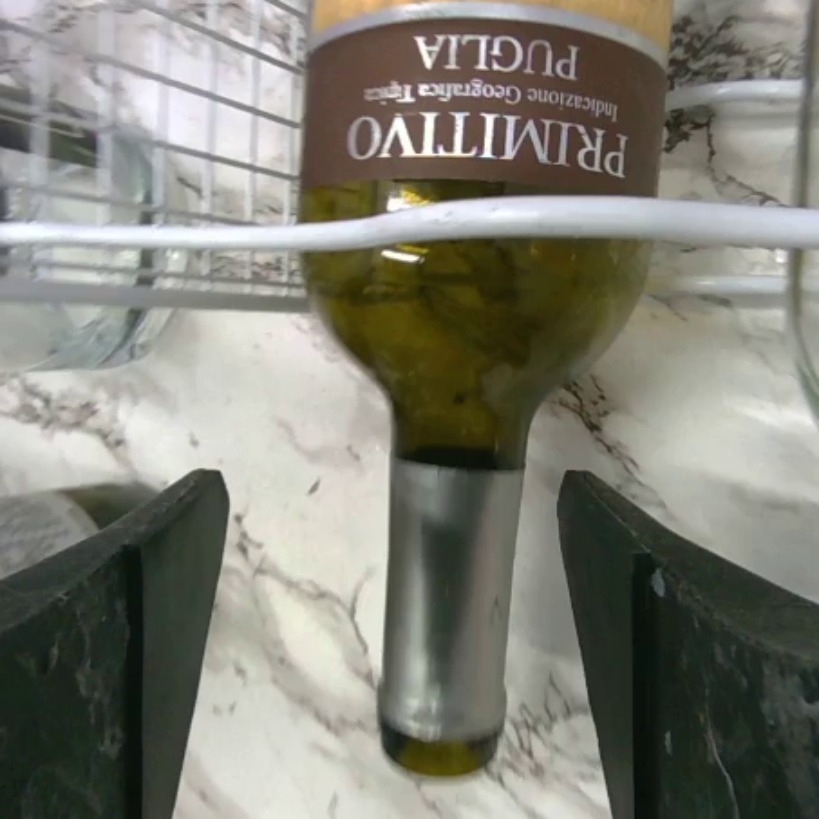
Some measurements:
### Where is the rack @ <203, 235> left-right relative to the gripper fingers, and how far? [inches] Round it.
1 in to the left

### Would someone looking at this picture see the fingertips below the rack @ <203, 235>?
yes

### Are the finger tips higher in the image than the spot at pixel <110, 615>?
yes

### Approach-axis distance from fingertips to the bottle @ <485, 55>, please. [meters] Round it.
around 0.04 m

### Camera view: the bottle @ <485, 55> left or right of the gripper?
right

